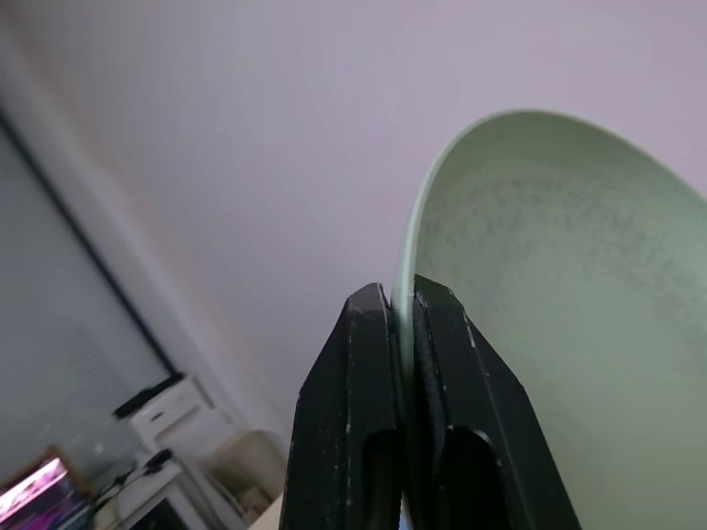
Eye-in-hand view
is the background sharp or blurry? blurry, out of focus
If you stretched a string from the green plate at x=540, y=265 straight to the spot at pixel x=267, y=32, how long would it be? About 0.832 m
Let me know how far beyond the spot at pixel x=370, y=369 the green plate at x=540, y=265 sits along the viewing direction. About 0.083 m
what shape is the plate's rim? curved, rounded
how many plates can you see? just one
